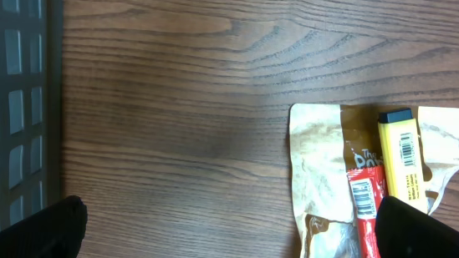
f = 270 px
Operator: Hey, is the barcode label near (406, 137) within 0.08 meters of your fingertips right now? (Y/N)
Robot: N
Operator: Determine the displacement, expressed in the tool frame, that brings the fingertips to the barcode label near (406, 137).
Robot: right by 0.137 meters, then down by 0.032 meters, then forward by 0.105 meters
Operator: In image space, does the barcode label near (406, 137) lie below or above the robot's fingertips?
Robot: above
